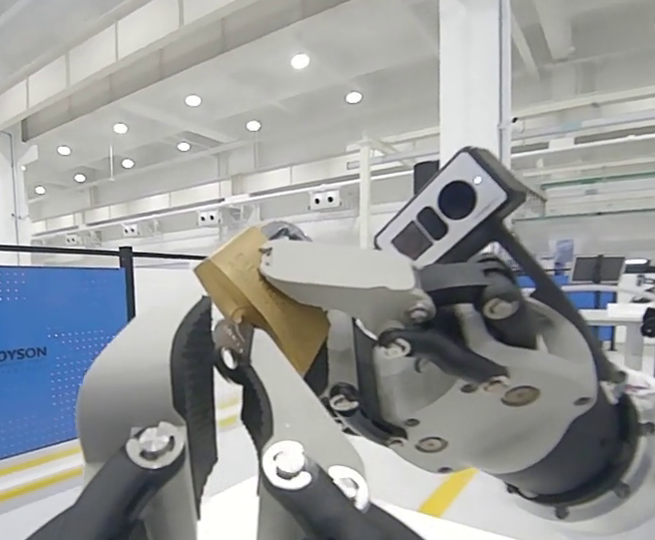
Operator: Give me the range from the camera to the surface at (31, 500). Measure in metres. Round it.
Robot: approximately 1.73m
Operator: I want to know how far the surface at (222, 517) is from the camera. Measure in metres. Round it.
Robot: approximately 0.62m
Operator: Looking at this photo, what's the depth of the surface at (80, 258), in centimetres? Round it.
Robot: approximately 243cm
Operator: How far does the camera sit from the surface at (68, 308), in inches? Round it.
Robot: approximately 89in
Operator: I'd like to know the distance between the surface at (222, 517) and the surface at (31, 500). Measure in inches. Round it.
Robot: approximately 66in
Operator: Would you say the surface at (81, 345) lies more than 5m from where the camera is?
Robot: no
